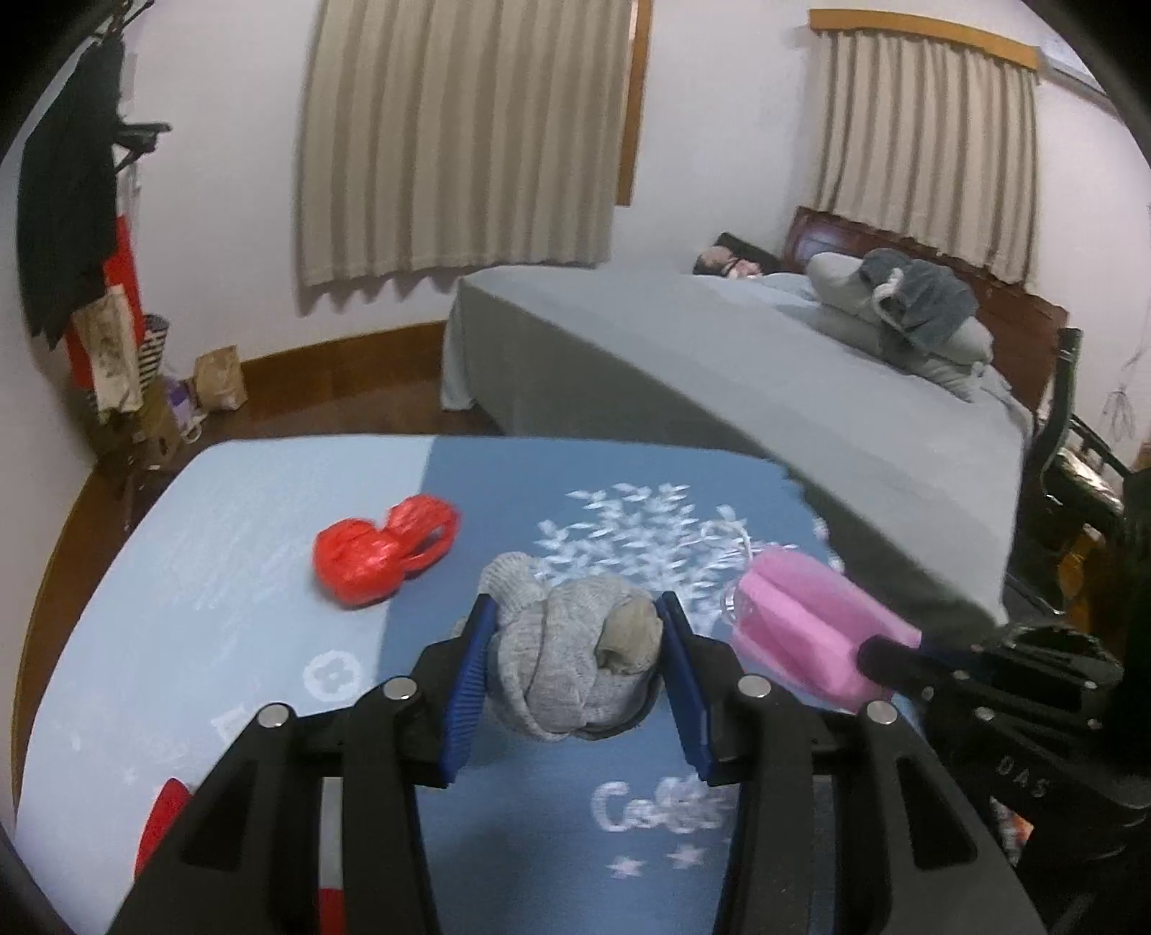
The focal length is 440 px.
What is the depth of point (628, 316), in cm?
101.3
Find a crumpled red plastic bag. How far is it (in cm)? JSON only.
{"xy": [382, 551], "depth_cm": 22.6}
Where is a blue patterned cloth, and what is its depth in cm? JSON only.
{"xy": [626, 849], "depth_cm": 13.9}
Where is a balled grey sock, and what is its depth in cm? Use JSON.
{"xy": [569, 659], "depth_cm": 9.6}
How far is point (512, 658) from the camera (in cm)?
9.5
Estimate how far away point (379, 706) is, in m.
0.067
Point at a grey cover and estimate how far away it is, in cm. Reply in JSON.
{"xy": [720, 360], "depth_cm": 81.7}
